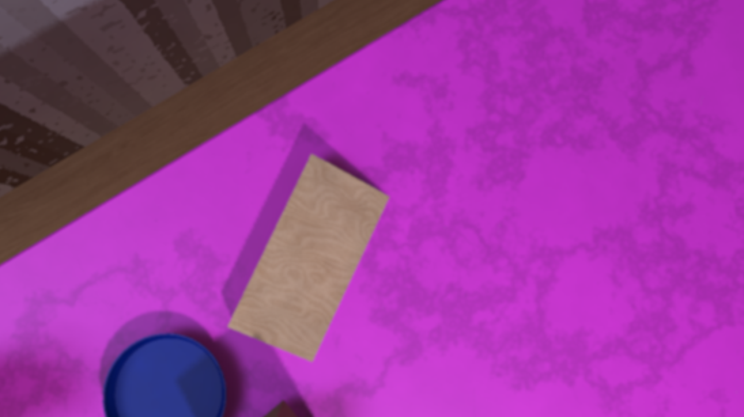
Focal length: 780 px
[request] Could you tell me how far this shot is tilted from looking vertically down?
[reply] about 6 deg
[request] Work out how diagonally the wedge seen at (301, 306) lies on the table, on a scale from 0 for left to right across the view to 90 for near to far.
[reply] about 65 deg
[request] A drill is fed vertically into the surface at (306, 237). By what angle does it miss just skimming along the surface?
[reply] about 62 deg
